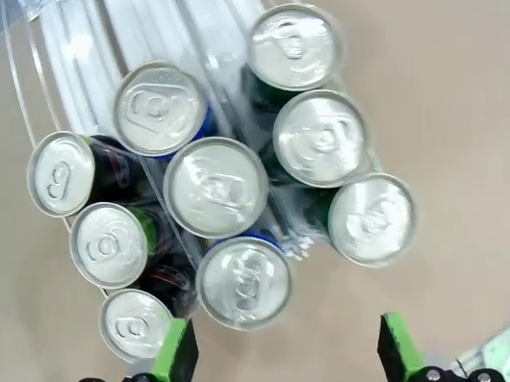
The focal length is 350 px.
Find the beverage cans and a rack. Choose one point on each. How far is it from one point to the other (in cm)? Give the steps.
Beverage cans: pixel (220, 187), depth ≈ 17.3 cm
Rack: pixel (51, 38), depth ≈ 26.9 cm
Gap in the image plane ≈ 27.2 cm
Depth gap = 26.9 - 17.3 = 9.6 cm
Distance = √(gap in the image plane² + depth gap²) = √(27.2² + 9.6²) = 28.8 cm
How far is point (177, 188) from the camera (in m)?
0.17
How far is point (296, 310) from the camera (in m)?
0.33
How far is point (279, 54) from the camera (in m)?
0.17
